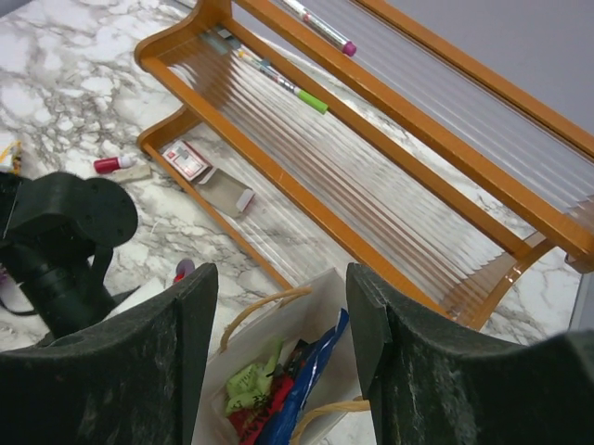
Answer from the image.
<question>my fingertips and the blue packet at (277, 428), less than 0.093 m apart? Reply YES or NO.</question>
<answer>NO.</answer>
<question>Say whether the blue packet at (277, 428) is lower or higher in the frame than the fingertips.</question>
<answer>Lower.</answer>
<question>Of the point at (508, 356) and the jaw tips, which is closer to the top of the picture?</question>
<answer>The jaw tips.</answer>
